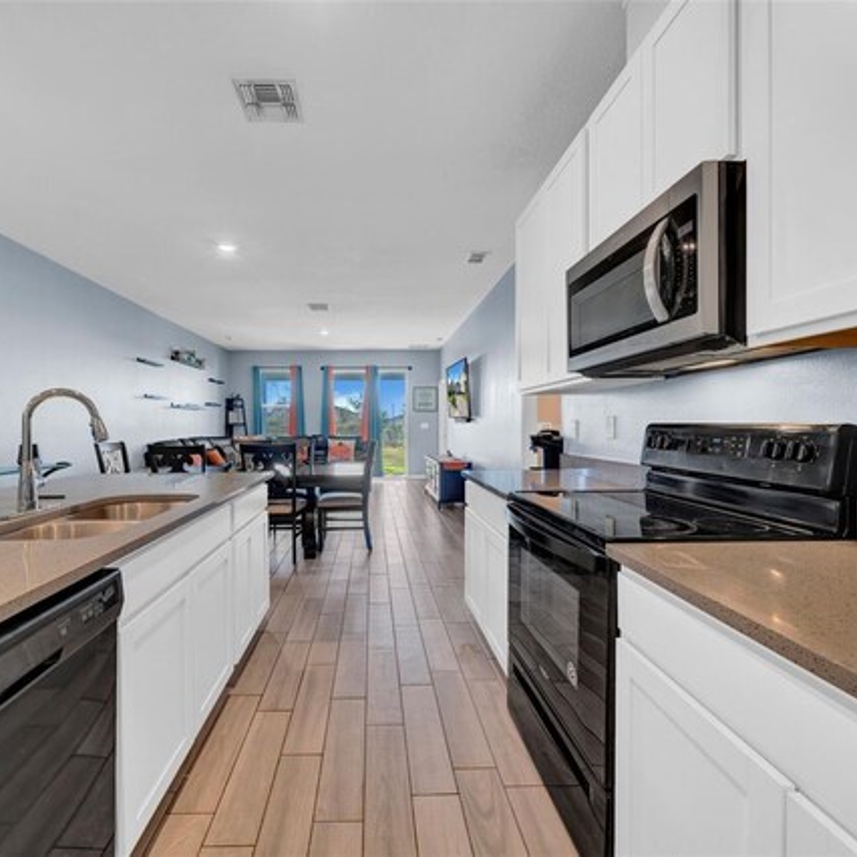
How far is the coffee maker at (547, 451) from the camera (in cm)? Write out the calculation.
Edges: (546, 428), (546, 469)
True span ≈ 24.2 cm
Span in pixels = 469 − 428 = 41 px
Focal length ≈ 480 px
Distance from the camera = focal length × true span ÷ span in pixels = 480 × 24.2 ÷ 41 = 283.3 cm
